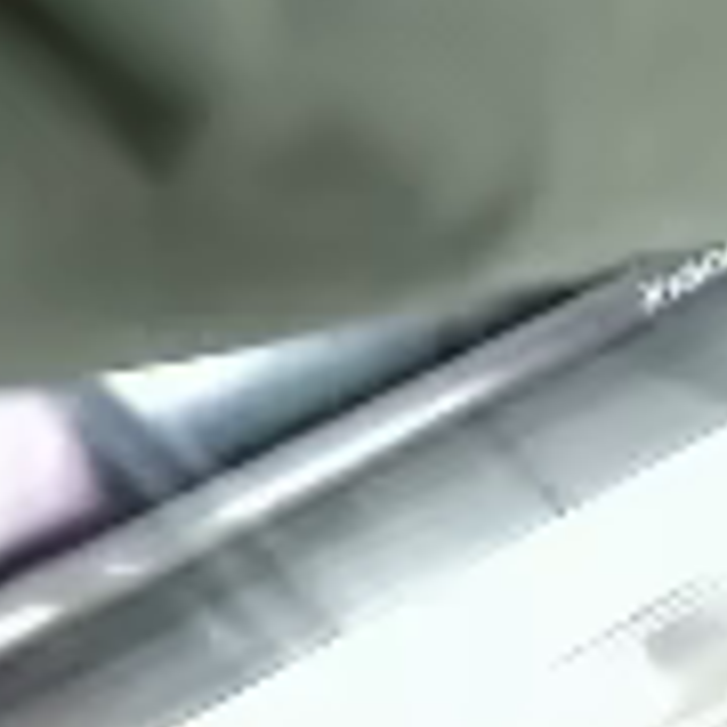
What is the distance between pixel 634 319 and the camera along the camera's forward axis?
0.336 meters

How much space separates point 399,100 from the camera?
0.271 meters

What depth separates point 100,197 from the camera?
0.829ft

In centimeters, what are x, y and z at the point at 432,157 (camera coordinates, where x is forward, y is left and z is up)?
(28.2, -1.0, 2.9)

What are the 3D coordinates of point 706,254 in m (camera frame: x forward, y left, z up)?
(0.343, -0.060, 0.019)

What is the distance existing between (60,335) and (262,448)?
0.172 ft

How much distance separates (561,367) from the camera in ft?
1.083

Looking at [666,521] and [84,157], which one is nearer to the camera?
[84,157]

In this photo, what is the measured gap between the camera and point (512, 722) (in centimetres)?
34.8

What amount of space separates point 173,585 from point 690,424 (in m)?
0.098

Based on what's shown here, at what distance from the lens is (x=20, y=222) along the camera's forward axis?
24.8 cm

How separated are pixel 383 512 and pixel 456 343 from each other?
0.031 metres

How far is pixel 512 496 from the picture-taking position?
12.78 inches

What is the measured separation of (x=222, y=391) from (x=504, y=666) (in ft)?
0.265

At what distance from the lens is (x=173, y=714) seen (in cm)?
29.9

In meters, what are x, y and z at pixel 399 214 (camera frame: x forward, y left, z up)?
(0.286, -0.005, 0.021)

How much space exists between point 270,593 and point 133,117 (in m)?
0.090

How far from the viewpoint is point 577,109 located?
29.3 cm

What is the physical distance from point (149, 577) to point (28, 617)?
0.020m
